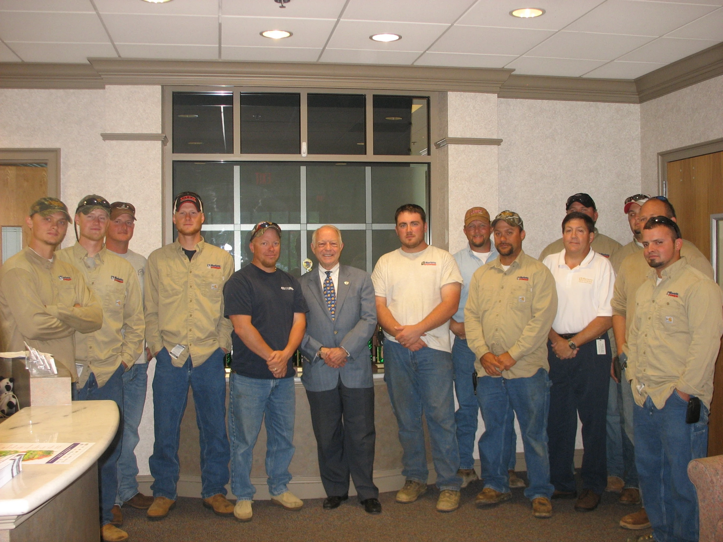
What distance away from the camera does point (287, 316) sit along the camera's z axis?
12.0ft

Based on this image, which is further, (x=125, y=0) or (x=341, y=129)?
(x=341, y=129)

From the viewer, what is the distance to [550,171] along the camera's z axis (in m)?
5.09

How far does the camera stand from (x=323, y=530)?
346 centimetres

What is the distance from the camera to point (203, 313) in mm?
3660

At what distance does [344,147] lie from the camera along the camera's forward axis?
512 cm

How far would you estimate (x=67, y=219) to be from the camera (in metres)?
3.10

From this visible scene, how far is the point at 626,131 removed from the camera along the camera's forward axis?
5.21 metres

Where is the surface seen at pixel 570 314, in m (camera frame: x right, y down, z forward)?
(1.32, 0.28, 3.73)

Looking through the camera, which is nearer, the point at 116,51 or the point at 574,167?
the point at 116,51

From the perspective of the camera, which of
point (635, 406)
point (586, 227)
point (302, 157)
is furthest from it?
point (302, 157)

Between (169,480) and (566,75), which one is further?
(566,75)

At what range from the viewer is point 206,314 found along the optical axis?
3.67 meters

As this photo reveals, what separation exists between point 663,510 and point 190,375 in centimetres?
277

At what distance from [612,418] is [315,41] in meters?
3.31

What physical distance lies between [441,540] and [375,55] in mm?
3369

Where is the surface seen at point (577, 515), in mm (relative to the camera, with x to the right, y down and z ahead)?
(1342, 1516, 3652)

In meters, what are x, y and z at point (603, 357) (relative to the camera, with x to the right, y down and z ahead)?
(1.52, 0.55, 3.70)

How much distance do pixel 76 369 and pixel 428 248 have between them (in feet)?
7.34

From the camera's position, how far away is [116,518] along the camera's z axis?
3.53 m

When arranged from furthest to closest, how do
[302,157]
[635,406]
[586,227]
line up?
[302,157] > [586,227] > [635,406]

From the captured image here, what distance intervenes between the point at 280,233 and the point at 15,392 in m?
1.74

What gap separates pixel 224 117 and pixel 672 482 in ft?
13.8
